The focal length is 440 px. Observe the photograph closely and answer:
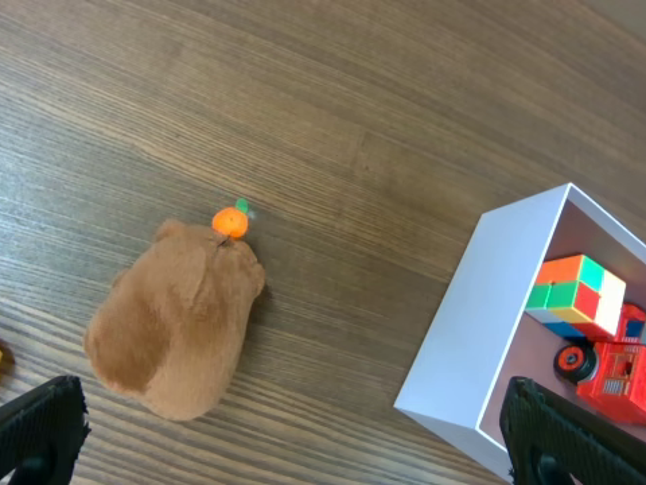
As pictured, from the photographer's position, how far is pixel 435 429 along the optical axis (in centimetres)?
32.6

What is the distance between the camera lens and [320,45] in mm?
380

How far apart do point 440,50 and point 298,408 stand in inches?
13.85

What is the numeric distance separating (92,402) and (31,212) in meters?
0.128

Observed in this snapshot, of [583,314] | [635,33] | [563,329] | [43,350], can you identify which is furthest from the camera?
[635,33]

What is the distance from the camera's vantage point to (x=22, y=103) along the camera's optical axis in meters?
0.282

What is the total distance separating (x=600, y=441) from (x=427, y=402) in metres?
0.250

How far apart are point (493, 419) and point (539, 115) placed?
0.302 m

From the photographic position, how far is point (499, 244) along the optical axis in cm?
34.8

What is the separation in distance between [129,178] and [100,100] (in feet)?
0.202

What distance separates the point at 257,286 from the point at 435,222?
18.6 centimetres

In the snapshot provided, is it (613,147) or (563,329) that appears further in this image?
(613,147)

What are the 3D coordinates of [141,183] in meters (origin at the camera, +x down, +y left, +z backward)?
(-0.041, 0.128, -0.301)

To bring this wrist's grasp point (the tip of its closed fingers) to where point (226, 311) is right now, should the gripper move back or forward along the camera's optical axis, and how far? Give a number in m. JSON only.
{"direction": "forward", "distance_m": 0.139}

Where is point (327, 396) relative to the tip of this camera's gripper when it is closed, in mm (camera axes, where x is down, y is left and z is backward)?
(79, -10, -225)

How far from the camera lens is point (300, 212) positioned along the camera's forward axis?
1.118 ft

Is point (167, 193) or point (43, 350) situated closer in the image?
point (43, 350)

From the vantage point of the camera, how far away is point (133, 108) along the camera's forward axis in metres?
0.310

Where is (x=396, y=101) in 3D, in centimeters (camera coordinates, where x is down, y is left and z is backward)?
(-12.6, -6.5, -39.7)

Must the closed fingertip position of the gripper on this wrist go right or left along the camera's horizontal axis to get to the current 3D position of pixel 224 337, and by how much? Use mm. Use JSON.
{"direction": "left", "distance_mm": 46}

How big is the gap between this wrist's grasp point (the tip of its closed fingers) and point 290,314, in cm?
22.8

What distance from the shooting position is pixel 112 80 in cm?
30.8

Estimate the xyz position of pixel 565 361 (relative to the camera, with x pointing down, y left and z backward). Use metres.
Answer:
(0.102, -0.207, -0.384)

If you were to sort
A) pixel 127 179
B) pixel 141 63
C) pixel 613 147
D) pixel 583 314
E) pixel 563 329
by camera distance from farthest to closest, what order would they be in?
pixel 613 147
pixel 563 329
pixel 583 314
pixel 141 63
pixel 127 179

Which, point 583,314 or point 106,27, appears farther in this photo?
point 583,314

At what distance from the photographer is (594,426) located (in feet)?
0.237

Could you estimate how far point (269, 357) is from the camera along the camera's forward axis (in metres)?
0.310
